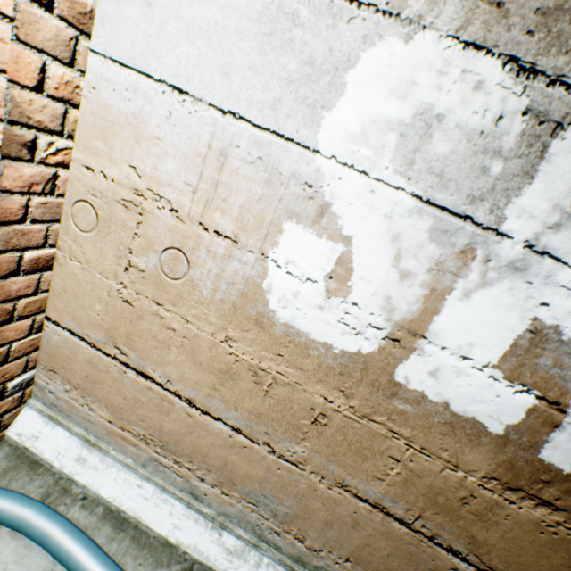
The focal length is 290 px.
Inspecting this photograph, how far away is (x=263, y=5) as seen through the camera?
0.73m

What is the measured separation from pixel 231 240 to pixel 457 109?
68 cm

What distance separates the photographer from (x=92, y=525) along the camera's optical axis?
1144 millimetres

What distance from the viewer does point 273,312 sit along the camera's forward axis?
3.05 feet

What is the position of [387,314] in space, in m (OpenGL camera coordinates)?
(0.30, -0.09, -0.84)

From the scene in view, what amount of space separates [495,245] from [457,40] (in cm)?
49

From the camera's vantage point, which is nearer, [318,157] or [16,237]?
[318,157]

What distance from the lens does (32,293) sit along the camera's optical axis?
1.07 metres

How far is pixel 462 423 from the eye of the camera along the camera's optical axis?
87cm

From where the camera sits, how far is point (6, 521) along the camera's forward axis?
1012mm

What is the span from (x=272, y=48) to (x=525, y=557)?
171cm

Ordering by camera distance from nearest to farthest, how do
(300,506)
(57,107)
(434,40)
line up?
(434,40) → (57,107) → (300,506)

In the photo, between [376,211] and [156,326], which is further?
[156,326]

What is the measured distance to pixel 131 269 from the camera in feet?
3.34

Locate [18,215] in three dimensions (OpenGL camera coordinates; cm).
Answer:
(-84, 22, -90)

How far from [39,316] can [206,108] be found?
1.04 metres

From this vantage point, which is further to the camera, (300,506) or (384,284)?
(300,506)

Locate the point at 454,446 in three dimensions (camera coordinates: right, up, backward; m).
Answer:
(0.53, -0.50, -0.89)

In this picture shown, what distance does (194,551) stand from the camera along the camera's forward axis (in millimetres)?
1167

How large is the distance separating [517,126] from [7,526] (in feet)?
6.62

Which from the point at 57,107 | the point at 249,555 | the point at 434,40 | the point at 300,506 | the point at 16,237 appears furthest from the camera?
the point at 249,555

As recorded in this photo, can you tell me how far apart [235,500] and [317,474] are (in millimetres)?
394

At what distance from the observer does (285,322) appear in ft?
3.04
